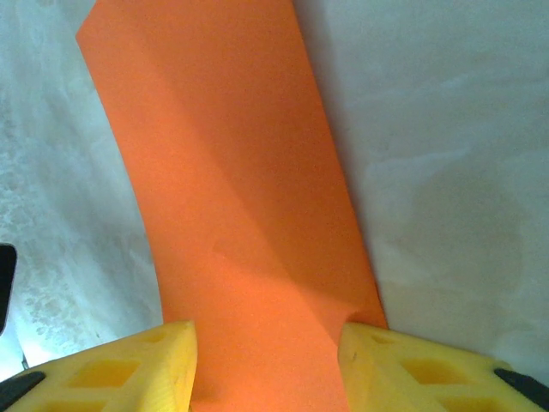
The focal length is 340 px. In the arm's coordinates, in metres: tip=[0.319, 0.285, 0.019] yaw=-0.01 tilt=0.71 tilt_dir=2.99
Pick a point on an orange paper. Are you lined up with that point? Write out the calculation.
Orange paper: pixel (204, 81)
Spot straight below the gripper: (298, 319)
Offset right in the image ≈ -0.035 m
Offset up in the image ≈ 0.067 m
Image right, in the arm's axes = (cos(yaw), sin(yaw)) = (cos(-0.01), sin(-0.01)) = (1.000, -0.010)
Image up, in the arm's axes = (-sin(yaw), cos(yaw)) = (0.010, 1.000)
Move = offset right * image right + offset up * image up = -0.035 * (1.000, -0.010) + 0.067 * (0.010, 1.000) = (-0.034, 0.067) m
New position = tip + move = (0.319, 0.285) + (-0.034, 0.067) = (0.285, 0.352) m
Length of the move = sqrt((-0.034)^2 + 0.067^2) = 0.075 m
Lined up (within 0.02 m)? 0.075 >= 0.02, so no
